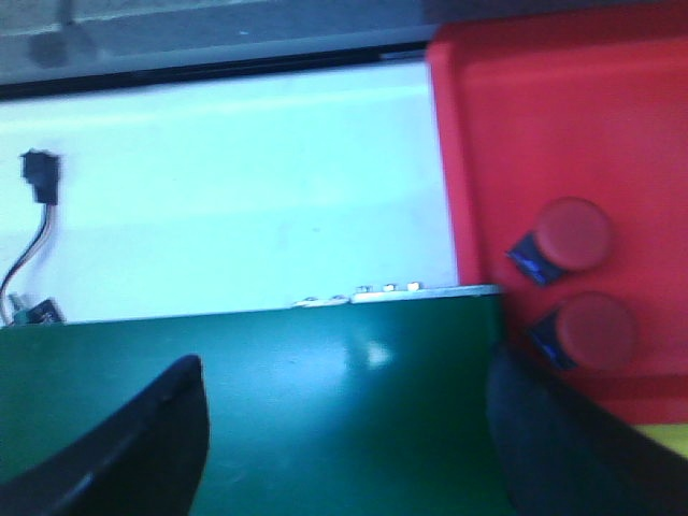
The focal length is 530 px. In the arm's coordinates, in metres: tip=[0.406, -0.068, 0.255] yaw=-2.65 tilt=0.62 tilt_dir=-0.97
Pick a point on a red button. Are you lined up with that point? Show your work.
Red button: at (572, 231)
Where the gripper would land if lowered straight down: (378, 386)
Offset right in the image: about 0.101 m
Offset up in the image: about 0.075 m
Image right, in the arm's axes = (cos(yaw), sin(yaw)) = (cos(-2.65), sin(-2.65)) = (-0.882, -0.472)
Image up, in the arm's axes = (-sin(yaw), cos(yaw)) = (0.472, -0.882)
Move = offset right * image right + offset up * image up = 0.101 * (-0.882, -0.472) + 0.075 * (0.472, -0.882) = (-0.054, -0.114) m
Goal = tip + move = (0.406, -0.068) + (-0.054, -0.114) = (0.352, -0.182) m
Distance to move = sqrt((-0.054)^2 + (-0.114)^2) = 0.126 m
Lined up (within 0.02 m)? 0.126 >= 0.02, so no
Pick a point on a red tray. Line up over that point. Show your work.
Red tray: at (560, 104)
Where the gripper would land if lowered straight down: (378, 386)
Offset right in the image: about 0.127 m
Offset up in the image: about 0.182 m
Image right, in the arm's axes = (cos(yaw), sin(yaw)) = (cos(-2.65), sin(-2.65)) = (-0.882, -0.472)
Image up, in the arm's axes = (-sin(yaw), cos(yaw)) = (0.472, -0.882)
Move = offset right * image right + offset up * image up = 0.127 * (-0.882, -0.472) + 0.182 * (0.472, -0.882) = (-0.026, -0.220) m
Goal = tip + move = (0.406, -0.068) + (-0.026, -0.220) = (0.380, -0.288) m
Distance to move = sqrt((-0.026)^2 + (-0.220)^2) = 0.222 m
Lined up already (within 0.02 m)? 0.222 >= 0.02, so no
